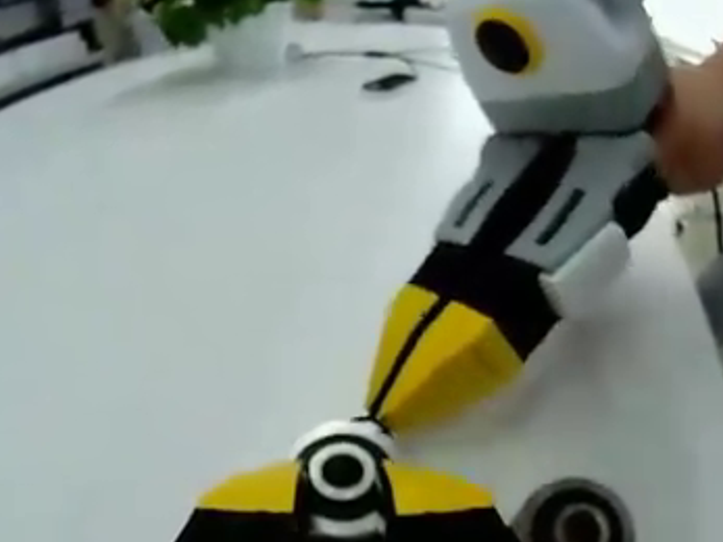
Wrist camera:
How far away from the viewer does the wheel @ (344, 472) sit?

About 12.5cm from the camera.

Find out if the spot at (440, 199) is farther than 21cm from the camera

yes

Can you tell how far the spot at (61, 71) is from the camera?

The camera is 175.2cm from the spot at (61, 71).

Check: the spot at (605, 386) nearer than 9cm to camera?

no

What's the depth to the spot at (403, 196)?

30.9cm from the camera.

